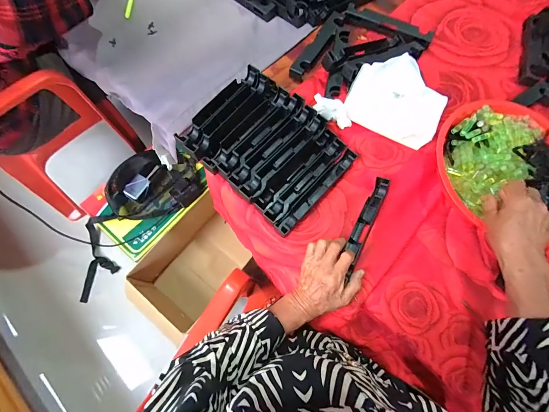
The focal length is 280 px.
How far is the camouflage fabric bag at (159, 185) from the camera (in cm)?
93.5
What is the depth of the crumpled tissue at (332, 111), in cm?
52.3
